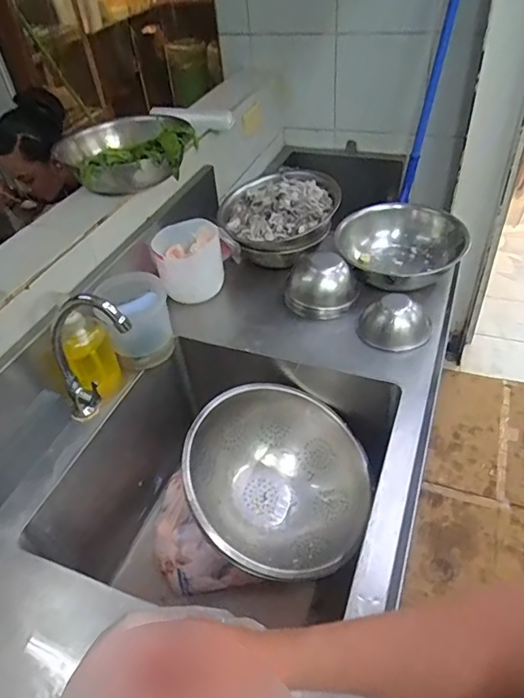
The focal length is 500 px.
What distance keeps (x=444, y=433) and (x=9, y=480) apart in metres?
1.502

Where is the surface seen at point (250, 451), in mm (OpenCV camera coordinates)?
(-24, 220, 1071)

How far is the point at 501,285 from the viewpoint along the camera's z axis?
2.511 metres

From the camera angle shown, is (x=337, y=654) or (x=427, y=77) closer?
(x=337, y=654)

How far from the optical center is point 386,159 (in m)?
1.755

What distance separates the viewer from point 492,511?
161.8cm

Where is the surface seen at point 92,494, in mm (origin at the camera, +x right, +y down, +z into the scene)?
(-362, 311, 1068)

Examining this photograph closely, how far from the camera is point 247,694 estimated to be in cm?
46.9

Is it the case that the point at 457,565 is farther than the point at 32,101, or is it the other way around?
the point at 457,565

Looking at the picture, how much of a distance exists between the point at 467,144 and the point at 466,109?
0.130 metres

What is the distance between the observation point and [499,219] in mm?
1691

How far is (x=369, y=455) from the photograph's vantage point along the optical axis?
1018 mm

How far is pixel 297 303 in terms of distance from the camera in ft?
3.633

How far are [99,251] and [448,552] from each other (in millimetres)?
1326

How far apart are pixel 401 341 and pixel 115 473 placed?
2.231ft

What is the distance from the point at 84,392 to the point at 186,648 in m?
0.563

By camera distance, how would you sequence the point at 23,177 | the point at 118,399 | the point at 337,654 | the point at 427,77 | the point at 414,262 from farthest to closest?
the point at 427,77 > the point at 23,177 > the point at 414,262 > the point at 118,399 > the point at 337,654

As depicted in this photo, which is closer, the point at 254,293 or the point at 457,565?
the point at 254,293

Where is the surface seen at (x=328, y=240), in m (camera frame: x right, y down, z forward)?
(0.153, -0.250, 1.148)

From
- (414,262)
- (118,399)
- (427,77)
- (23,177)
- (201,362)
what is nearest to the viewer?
(118,399)

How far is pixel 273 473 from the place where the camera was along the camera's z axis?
1066 millimetres

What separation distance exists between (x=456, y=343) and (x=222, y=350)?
1270mm

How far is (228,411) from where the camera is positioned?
1055 millimetres
